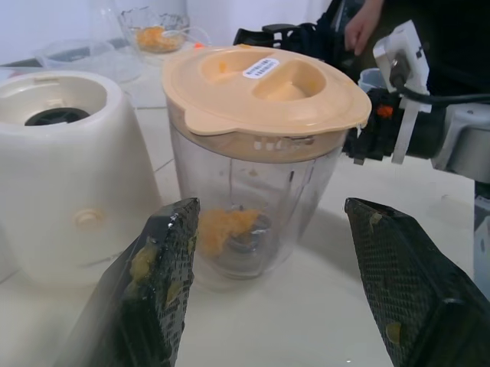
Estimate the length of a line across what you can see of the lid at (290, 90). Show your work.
Real span ≈ 12.2 cm
Edge pixels: (164, 89), (363, 92)
Apparent span = √((363 - 164)² + (92 - 89)²) = 199 px
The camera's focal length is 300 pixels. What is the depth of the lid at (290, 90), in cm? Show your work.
Depth = focal length · real span / apparent span = 300 · 12.2 / 199 = 18.4 cm
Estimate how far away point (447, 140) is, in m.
0.24
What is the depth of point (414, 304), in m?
0.06
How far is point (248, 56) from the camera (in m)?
0.23
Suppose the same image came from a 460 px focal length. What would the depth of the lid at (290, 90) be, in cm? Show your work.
Depth = focal length · real span / apparent span = 460 · 12.2 / 199 = 28.2 cm
